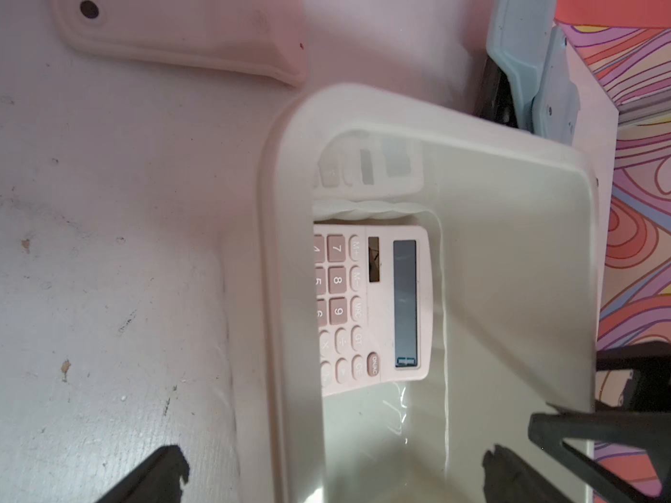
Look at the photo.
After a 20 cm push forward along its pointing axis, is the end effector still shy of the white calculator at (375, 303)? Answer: No
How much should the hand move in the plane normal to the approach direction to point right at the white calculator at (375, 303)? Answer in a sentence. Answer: The in-plane displacement from the gripper axis to the white calculator at (375, 303) amounts to 3.4 cm to the right and 3.6 cm down.
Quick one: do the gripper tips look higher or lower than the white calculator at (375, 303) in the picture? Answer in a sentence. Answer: In the picture, the gripper tips appear lower than the white calculator at (375, 303).
